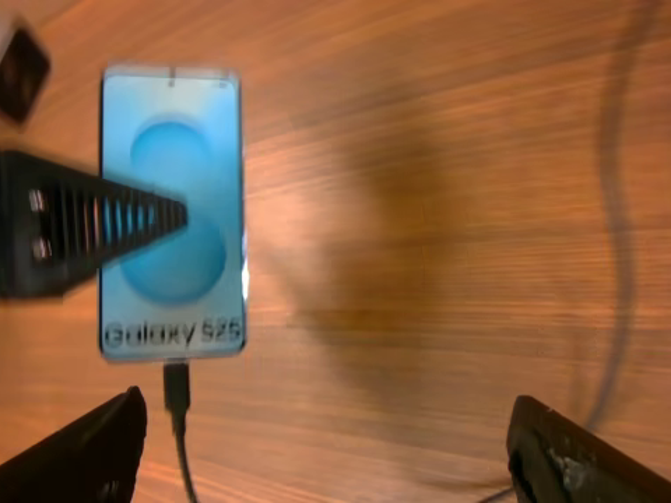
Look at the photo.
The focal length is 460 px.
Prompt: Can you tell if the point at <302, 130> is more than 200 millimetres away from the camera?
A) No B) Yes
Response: B

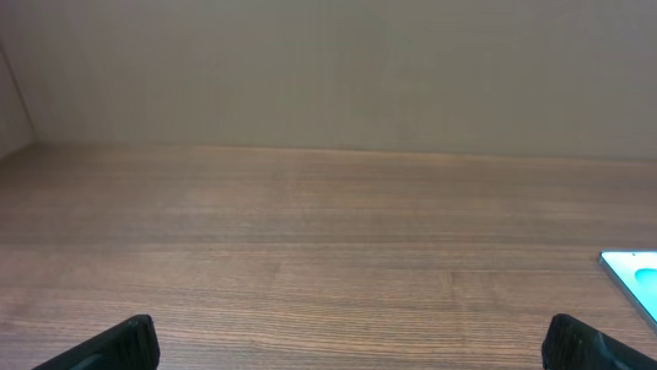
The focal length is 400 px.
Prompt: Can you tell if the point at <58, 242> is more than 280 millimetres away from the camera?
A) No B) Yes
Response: B

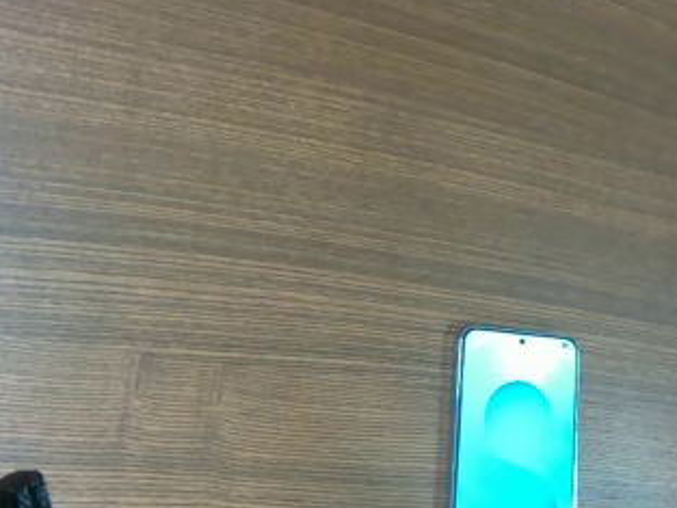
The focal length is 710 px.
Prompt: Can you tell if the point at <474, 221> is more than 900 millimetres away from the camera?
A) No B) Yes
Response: A

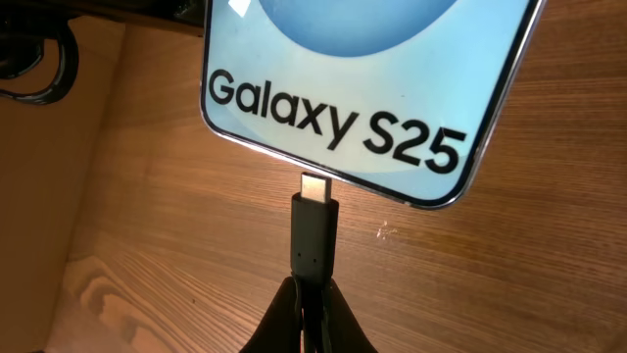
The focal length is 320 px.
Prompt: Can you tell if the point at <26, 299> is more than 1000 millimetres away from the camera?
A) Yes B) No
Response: B

